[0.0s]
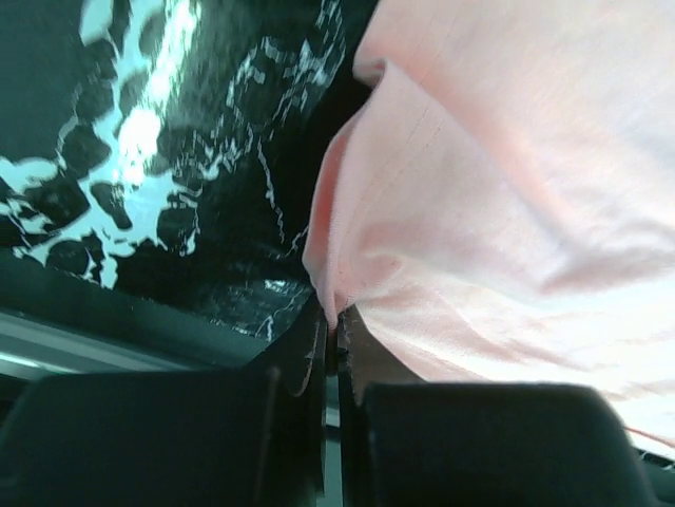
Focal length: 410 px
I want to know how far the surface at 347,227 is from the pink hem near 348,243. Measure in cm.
around 0.6cm
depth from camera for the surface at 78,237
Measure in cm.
around 13.9cm
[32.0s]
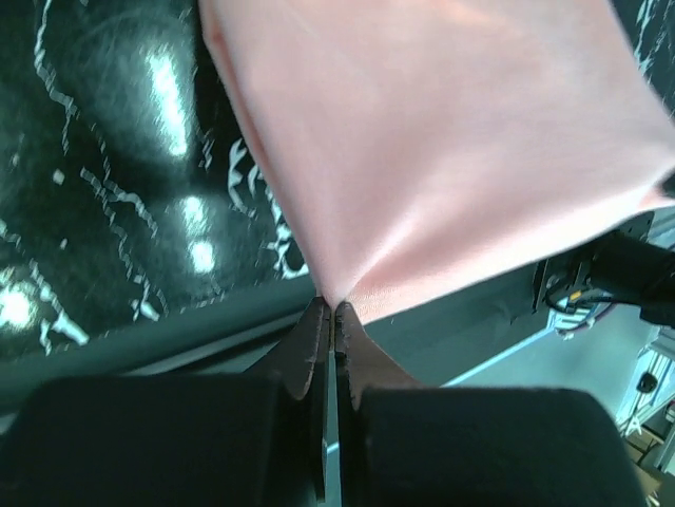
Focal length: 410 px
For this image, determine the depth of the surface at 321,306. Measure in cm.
around 13.0cm
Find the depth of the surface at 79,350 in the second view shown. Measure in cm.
around 20.4cm
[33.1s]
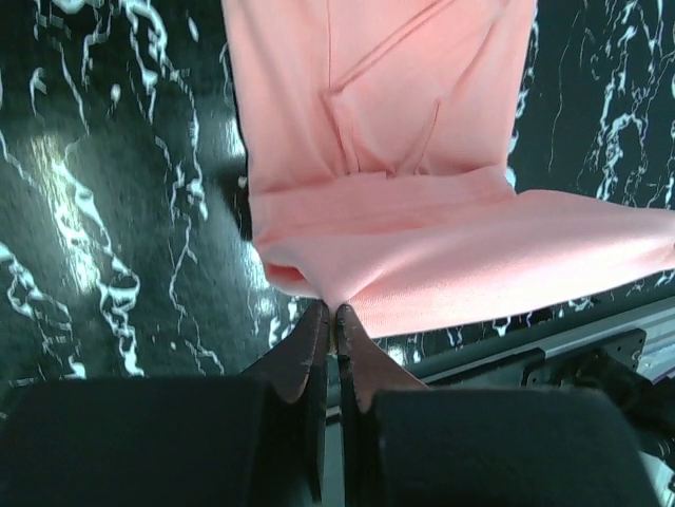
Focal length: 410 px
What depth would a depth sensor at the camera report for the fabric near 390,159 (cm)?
around 30.2cm
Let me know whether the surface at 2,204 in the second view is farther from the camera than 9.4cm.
yes
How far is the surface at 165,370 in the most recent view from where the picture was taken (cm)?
around 31.1cm
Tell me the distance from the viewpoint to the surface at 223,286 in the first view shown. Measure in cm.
around 15.4cm
